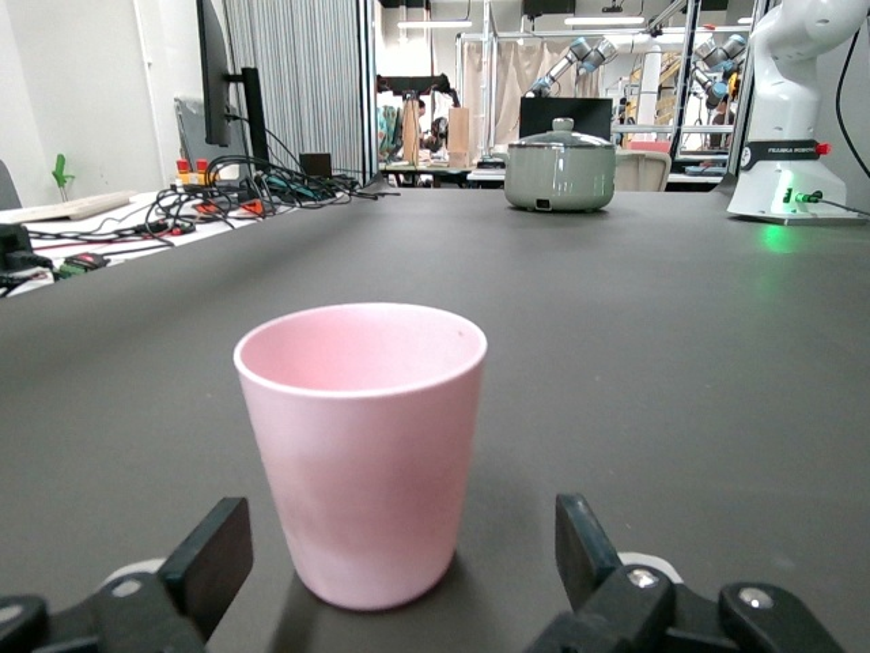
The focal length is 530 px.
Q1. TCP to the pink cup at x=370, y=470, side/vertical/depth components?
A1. 0.007 m to the left, then 0.029 m up, then 0.026 m back

